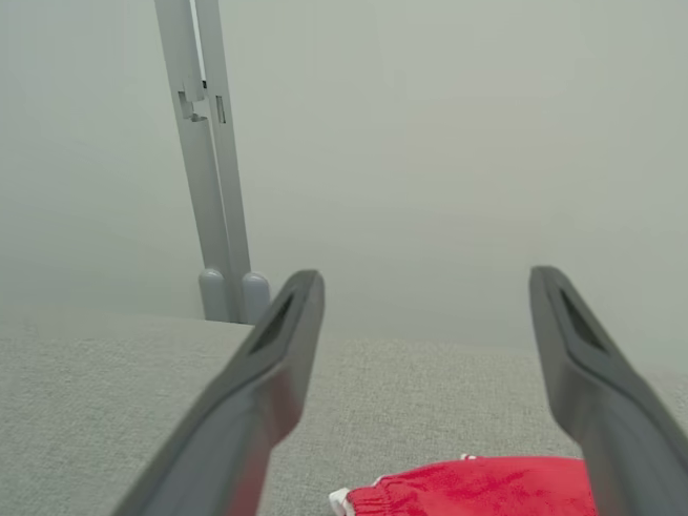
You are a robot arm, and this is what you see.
- Depth to point (641, 322), please. (Unit: cm)
- about 71.2 centimeters
- what depth is point (209, 149) at
(Unit: cm)
- about 71.8 centimeters
- Tell me if point (167, 238) is farther away than point (664, 312).
- yes
- i need the depth for point (350, 284)
(Unit: cm)
- about 77.7 centimeters
- how far is it point (209, 149) to point (21, 148)
(Unit: cm)
- about 28.0 centimeters
- What's the distance to point (21, 148) from the camera position (cm)?
- about 77.5 centimeters
- Now find how far point (641, 322) is from point (664, 312). (Unit: cm)
- about 3.4 centimeters
- How much distance separates the camera from point (65, 202) (cm)?
- about 80.5 centimeters
